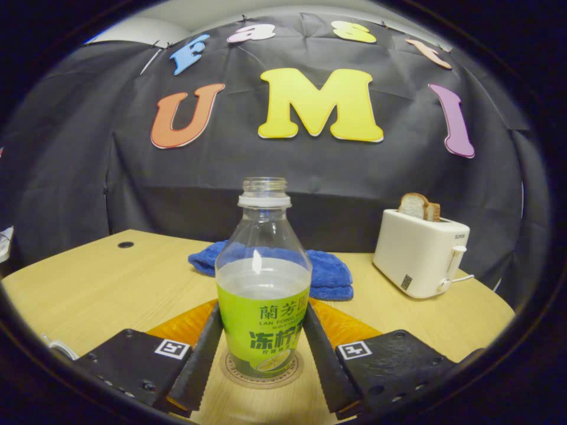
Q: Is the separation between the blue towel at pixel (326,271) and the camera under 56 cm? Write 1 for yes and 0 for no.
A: 1
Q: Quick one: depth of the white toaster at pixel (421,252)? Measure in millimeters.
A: 268 mm
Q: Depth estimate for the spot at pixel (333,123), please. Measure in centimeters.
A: 48.0 cm
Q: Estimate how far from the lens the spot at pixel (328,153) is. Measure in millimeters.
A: 491 mm
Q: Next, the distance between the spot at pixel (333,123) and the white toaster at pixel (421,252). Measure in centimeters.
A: 43.6 cm
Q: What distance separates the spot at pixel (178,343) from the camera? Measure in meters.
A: 0.061 m
